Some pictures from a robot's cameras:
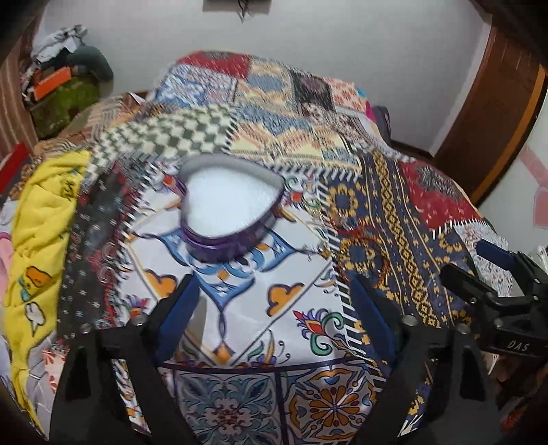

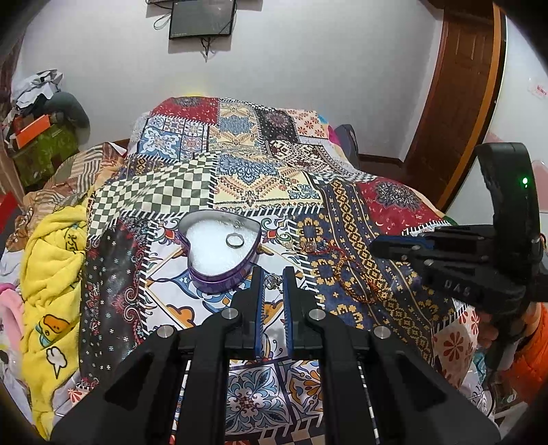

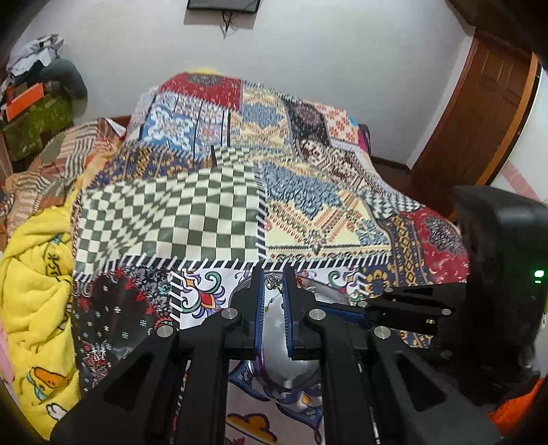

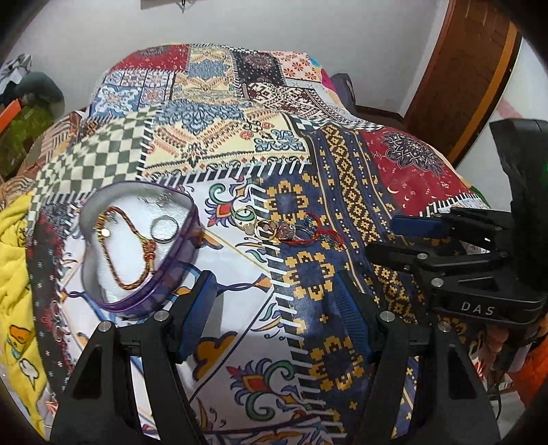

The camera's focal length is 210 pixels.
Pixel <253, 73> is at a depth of 483 millimeters.
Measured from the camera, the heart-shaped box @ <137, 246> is 120 millimeters away.
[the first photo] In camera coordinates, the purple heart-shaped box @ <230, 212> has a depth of 168 millimeters.
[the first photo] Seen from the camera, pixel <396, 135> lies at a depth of 1614 millimeters.
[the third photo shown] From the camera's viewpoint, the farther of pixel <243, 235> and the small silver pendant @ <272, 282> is pixel <243, 235>.
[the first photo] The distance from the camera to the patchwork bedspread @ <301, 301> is 153 millimeters.
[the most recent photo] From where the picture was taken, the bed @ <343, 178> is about 214 millimeters away.
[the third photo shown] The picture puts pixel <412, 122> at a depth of 1526 millimeters.
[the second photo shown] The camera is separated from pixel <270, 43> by 1032 millimeters.
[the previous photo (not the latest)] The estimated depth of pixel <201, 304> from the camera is 161 millimeters.
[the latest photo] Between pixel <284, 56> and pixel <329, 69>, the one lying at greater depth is pixel <329, 69>.
